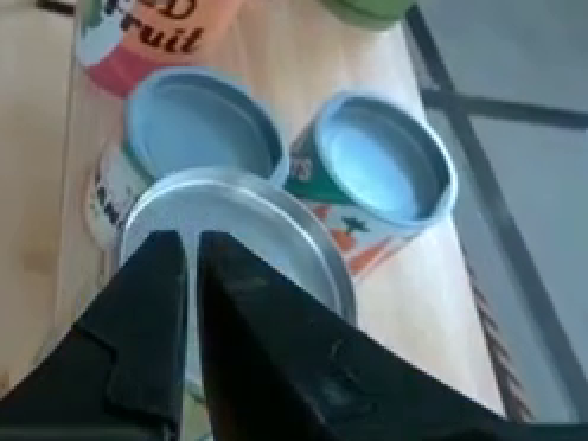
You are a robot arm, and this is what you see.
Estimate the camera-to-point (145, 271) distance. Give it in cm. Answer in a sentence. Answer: The depth of point (145, 271) is 9.1cm.
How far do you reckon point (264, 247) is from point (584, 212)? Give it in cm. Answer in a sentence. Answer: Measured in 3D, the distance from point (264, 247) to point (584, 212) is 212.8cm.
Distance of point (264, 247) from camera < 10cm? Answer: no
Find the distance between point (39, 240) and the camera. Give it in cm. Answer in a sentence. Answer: The depth of point (39, 240) is 44.7cm.
